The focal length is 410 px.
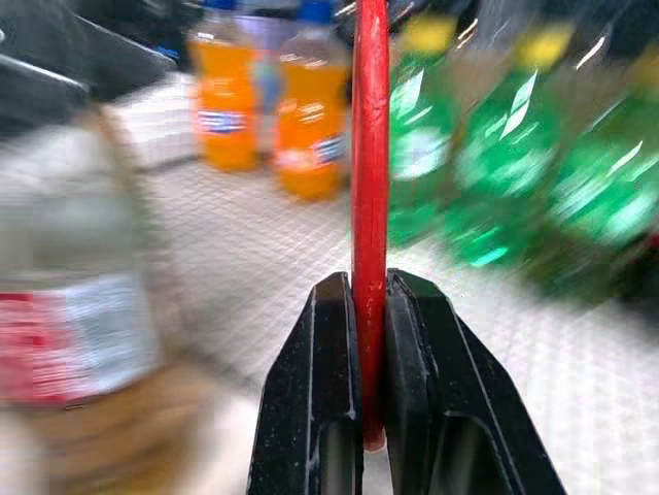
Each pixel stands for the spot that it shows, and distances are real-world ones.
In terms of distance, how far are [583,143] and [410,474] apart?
0.815 ft

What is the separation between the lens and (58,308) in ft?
0.34

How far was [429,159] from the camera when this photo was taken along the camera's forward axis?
0.27 m

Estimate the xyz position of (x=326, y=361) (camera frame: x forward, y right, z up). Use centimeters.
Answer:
(6.5, 0.0, -1.8)

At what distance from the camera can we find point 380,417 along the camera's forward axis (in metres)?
0.08

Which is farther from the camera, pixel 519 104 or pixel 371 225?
pixel 519 104

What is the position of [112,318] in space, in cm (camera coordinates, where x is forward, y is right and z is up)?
(11.2, -5.9, -2.0)

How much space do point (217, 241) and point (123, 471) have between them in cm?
19.5

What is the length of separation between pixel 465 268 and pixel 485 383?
262mm

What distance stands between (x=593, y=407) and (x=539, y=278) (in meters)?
0.09

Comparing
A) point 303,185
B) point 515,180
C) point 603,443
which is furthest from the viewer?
point 303,185

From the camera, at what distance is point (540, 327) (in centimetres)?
26.5

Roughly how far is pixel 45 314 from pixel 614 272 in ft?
0.98

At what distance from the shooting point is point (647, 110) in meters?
0.22

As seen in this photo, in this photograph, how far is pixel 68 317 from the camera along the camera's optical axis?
10.4 centimetres

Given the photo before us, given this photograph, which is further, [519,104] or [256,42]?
[256,42]

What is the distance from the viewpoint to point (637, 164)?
222 mm

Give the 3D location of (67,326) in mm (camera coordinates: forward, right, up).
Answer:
(105, -67, -21)

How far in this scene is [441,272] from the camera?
306 mm

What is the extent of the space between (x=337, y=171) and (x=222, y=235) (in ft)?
0.39

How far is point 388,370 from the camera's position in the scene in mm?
72

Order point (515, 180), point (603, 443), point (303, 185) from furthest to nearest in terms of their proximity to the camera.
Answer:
point (303, 185) > point (515, 180) > point (603, 443)

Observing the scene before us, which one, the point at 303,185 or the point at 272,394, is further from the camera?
the point at 303,185
